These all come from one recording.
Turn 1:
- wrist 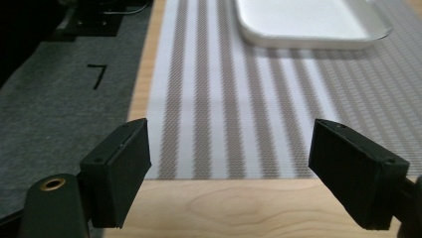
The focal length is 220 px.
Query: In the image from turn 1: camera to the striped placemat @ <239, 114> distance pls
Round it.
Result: About 17 cm from the camera.
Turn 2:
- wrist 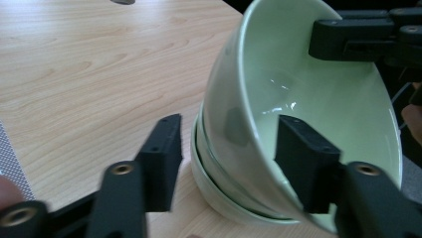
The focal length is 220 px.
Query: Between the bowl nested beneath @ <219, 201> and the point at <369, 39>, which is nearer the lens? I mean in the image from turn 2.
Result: The point at <369, 39> is nearer the lens.
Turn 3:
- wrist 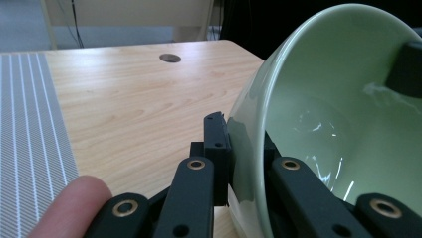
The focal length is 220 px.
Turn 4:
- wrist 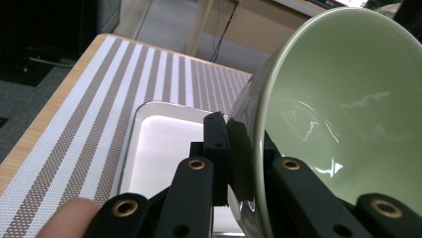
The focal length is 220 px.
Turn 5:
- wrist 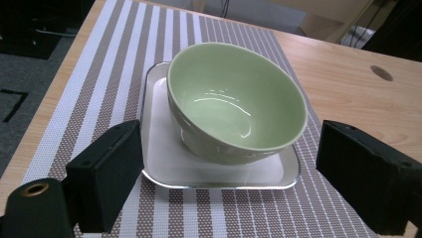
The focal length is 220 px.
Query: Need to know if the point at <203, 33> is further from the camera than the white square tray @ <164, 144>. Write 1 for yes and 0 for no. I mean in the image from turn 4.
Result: 1
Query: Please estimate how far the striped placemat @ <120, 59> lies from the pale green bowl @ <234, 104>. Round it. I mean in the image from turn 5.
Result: That's roughly 15 cm.
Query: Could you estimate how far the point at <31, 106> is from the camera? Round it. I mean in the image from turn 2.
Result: 22 cm, roughly.
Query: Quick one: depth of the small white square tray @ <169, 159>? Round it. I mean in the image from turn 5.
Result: Close to 19 cm.
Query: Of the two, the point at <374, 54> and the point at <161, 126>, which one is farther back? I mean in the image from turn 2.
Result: The point at <374, 54> lies farther out.
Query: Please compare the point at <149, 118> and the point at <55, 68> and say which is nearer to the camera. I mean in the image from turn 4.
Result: Going with the point at <149, 118>.
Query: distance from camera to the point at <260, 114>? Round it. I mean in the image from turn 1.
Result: It's 17 cm away.
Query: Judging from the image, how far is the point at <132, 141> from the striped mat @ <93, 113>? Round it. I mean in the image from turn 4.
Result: ~6 cm
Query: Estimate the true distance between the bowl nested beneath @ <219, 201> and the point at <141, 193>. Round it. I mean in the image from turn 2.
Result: Roughly 11 cm.
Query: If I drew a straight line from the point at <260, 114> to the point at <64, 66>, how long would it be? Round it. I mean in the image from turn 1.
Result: Roughly 124 cm in a straight line.
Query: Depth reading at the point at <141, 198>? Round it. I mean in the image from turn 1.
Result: Its depth is about 13 cm.
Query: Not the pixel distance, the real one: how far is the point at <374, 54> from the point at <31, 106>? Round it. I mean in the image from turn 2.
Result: Just about 30 cm.
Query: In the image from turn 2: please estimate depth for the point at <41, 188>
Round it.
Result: Depth: 17 cm.
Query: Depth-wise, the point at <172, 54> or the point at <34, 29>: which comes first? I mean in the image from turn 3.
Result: It's the point at <172, 54>.
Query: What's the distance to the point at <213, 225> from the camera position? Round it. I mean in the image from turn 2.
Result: Approximately 19 cm.
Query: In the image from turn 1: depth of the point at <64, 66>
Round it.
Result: Its depth is about 109 cm.
